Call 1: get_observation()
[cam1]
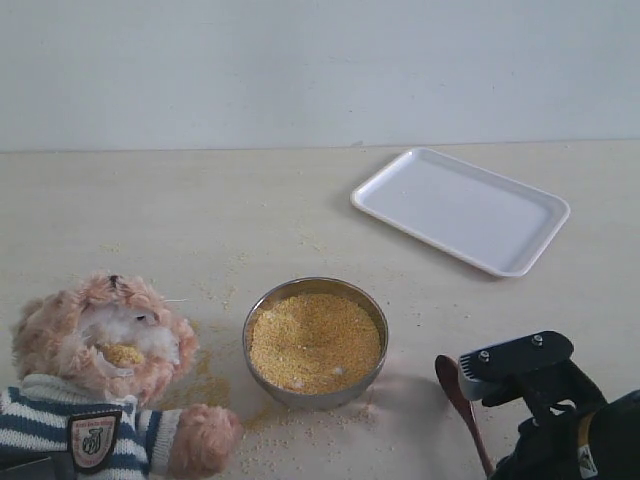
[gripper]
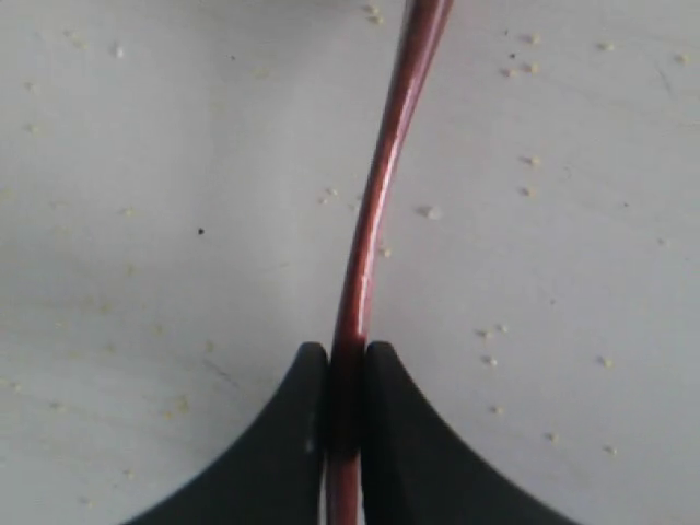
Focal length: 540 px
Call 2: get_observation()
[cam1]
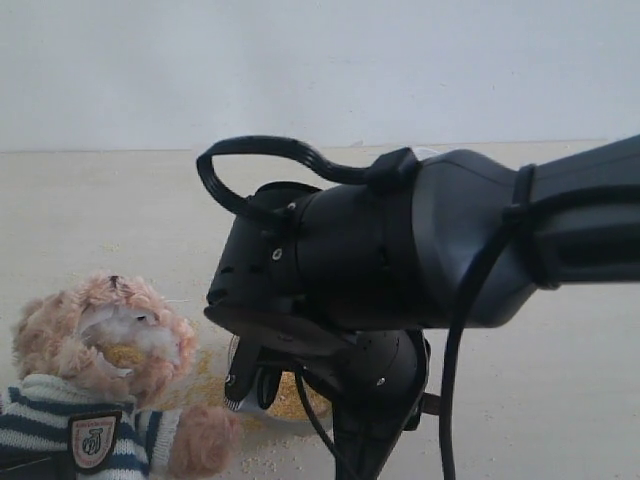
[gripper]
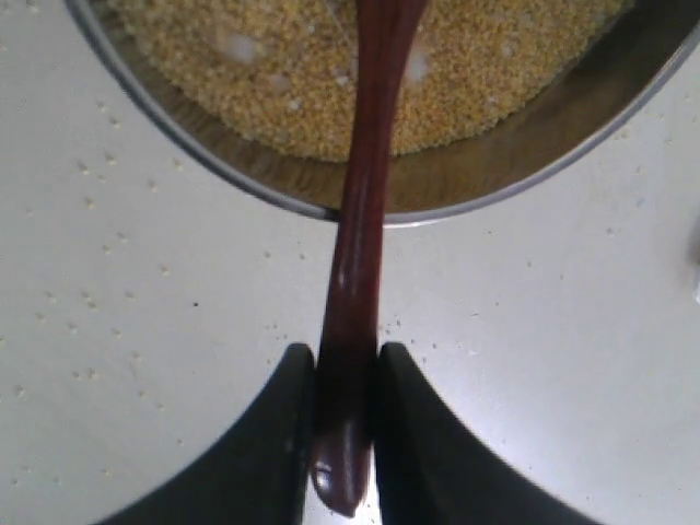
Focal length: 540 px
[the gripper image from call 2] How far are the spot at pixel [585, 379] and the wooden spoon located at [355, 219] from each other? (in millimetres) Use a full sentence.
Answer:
The vector from the spot at pixel [585, 379] to the wooden spoon located at [355, 219] has a length of 270 mm.
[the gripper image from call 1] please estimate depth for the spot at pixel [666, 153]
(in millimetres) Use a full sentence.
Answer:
The camera sees the spot at pixel [666, 153] at a depth of 123 mm.
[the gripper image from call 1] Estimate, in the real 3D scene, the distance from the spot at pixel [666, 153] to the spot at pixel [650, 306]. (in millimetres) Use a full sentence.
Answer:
The direct distance between the spot at pixel [666, 153] and the spot at pixel [650, 306] works out to 35 mm.
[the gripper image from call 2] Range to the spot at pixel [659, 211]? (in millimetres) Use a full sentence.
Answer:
Looking through the camera, the spot at pixel [659, 211] is about 256 mm away.
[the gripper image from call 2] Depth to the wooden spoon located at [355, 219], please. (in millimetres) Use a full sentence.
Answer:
Seen from the camera, the wooden spoon located at [355, 219] lies at a depth of 106 mm.
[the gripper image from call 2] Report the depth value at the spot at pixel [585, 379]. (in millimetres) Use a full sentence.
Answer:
Looking through the camera, the spot at pixel [585, 379] is about 321 mm away.
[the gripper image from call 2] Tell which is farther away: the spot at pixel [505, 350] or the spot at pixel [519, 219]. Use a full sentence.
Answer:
Of the spot at pixel [505, 350] and the spot at pixel [519, 219], the more distant from the viewpoint is the spot at pixel [505, 350].
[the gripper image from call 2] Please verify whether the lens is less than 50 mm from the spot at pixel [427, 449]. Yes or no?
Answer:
No.
